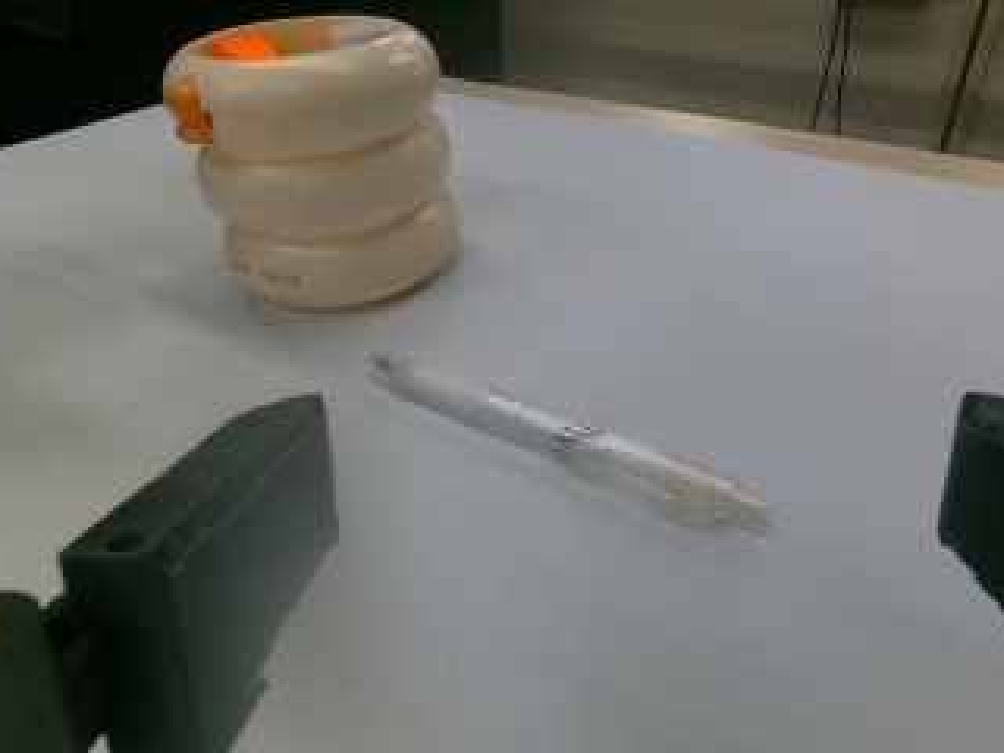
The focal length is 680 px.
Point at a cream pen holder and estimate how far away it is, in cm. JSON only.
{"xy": [324, 161], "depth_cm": 24.5}
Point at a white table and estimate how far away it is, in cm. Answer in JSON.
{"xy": [854, 299], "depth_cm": 27.4}
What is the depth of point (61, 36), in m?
0.280
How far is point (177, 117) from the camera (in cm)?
23.2
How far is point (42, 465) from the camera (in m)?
0.218
